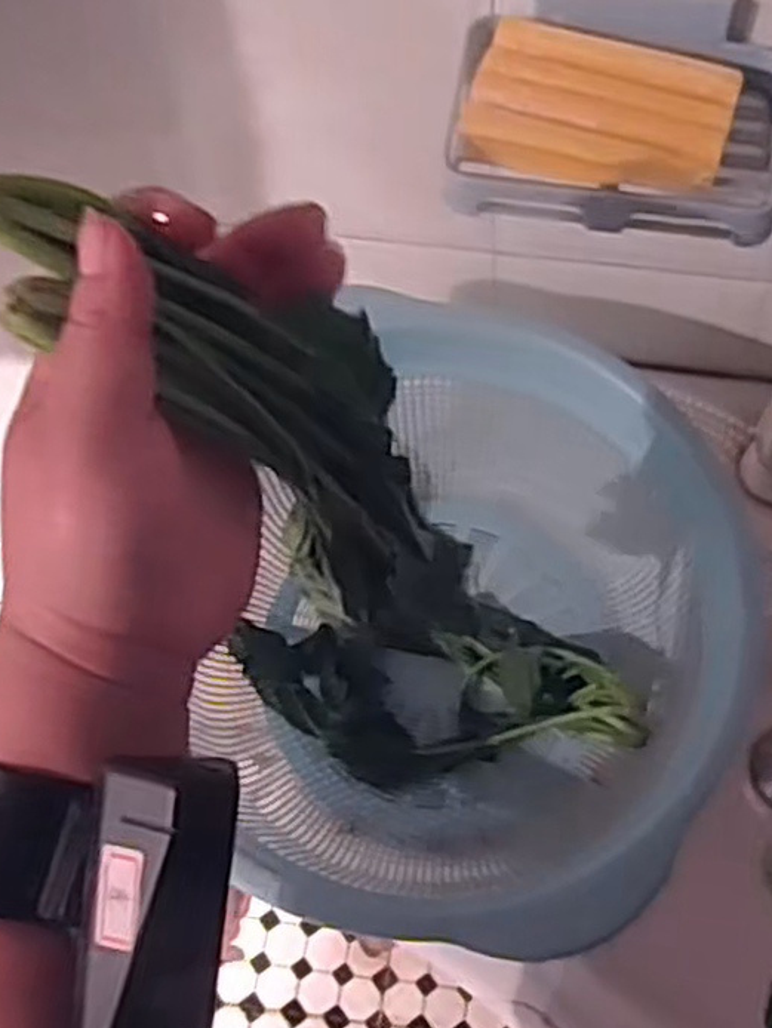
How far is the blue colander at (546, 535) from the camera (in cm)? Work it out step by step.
Endpoints: (599, 349), (377, 938)
Actual size: about 30.6 cm
Size in pixels = sqrt((599 - 377)^2 + (938 - 349)^2) = 629 px
Focal length: about 1070 px
Distance = focal length * actual size / size in pixels = 1070 * 30.6 / 629 = 52.1 cm
